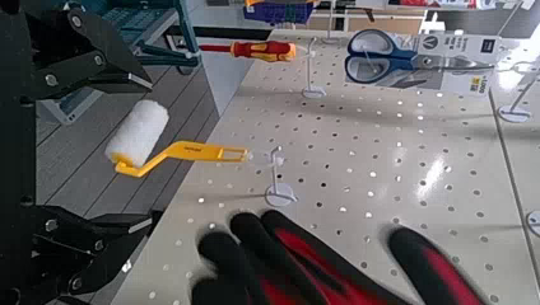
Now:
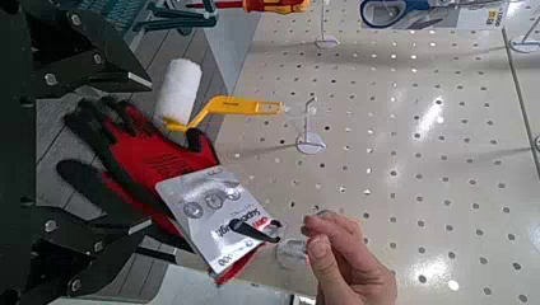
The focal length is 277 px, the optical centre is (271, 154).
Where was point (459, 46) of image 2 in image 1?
[445, 109]
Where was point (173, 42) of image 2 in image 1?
[171, 80]
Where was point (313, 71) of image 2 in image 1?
[296, 120]
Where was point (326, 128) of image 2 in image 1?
[300, 181]
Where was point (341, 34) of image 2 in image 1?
[329, 87]
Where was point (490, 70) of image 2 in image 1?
[478, 136]
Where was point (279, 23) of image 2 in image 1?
[270, 70]
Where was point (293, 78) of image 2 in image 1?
[274, 125]
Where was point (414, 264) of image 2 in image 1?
out of view
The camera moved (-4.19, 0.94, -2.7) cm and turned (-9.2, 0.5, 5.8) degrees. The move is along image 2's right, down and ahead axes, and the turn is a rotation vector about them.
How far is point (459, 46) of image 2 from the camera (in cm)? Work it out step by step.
In image 1: (445, 109)
Lens distortion: small
Corrected for the turn = (445, 109) rotated by (9.2, -0.5, -5.8) degrees = (442, 44)
Shift in x = 442 - 459 = -17 px
Pixels from centre = 442 - 271 = 171 px
Depth = (focal length × move right - pixels from centre × move ahead) / shift = (277 × (-4.19) - 171 × (-2.7)) / (-17) = (-1160.63 - (-461.7)) / (-17) = -698.93 / (-17) = 41.1 cm
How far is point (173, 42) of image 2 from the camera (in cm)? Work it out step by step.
In image 1: (171, 80)
Lens distortion: small
Corrected for the turn = (171, 80) rotated by (9.2, -0.5, -5.8) degrees = (153, 41)
Shift in x = 153 - 173 = -20 px
Pixels from centre = 153 - 271 = -118 px
Depth = (focal length × move right - pixels from centre × move ahead) / shift = (277 × (-4.19) - (-118) × (-2.7)) / (-20) = (-1160.63 - 318.6) / (-20) = -1479.23 / (-20) = 74.0 cm
